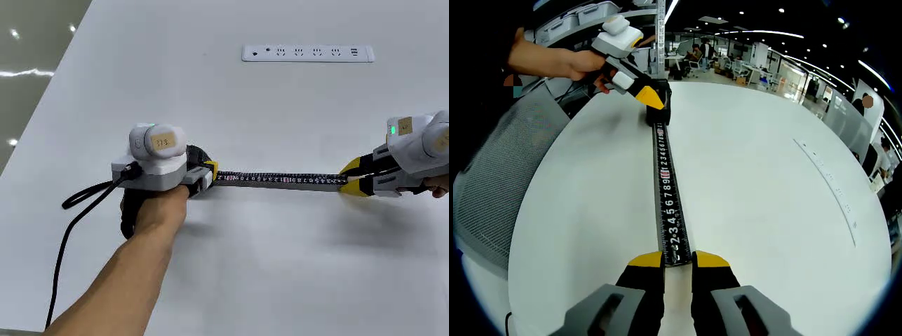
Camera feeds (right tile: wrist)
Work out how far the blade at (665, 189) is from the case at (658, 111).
15.7 centimeters
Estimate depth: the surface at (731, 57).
369.6 centimeters
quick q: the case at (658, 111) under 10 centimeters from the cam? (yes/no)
No
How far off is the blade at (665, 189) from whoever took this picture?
16.2 centimeters
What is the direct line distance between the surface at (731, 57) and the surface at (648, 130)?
578.5 centimeters
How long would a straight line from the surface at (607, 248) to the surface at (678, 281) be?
7.6 centimeters
